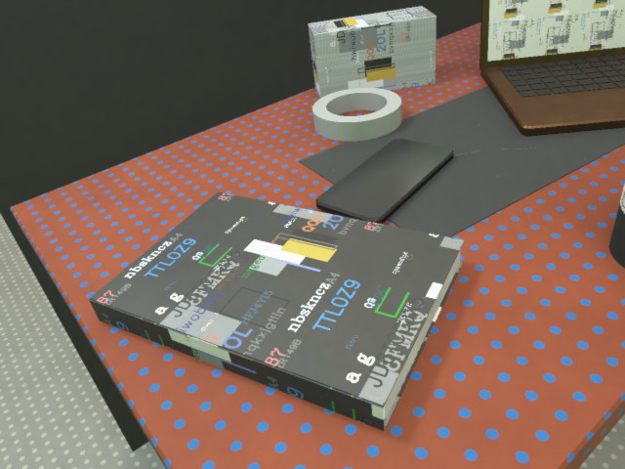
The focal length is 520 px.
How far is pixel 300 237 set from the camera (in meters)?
0.429

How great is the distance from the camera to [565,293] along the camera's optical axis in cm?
37.3

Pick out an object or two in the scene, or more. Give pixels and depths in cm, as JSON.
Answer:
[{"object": "box", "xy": [374, 51], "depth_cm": 70.0}, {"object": "phone", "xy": [385, 181], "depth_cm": 51.4}, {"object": "book", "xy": [291, 300], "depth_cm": 36.7}]

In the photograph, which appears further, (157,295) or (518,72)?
(518,72)

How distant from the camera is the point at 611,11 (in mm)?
689

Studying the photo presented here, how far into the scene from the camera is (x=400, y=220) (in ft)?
1.542

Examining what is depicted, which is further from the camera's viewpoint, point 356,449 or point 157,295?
point 157,295

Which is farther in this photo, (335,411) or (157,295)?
(157,295)

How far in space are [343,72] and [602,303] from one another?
1.542 ft

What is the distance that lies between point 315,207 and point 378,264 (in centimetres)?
13.6

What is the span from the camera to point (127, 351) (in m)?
0.378

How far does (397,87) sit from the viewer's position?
2.404 ft

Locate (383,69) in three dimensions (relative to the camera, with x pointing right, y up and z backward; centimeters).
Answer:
(9.8, 22.8, -71.6)

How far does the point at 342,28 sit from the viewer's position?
68.4cm

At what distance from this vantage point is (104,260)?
476 mm

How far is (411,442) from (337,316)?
0.304 feet

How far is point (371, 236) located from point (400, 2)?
91.6cm

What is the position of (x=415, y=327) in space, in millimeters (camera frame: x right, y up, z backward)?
(66, -60, -332)
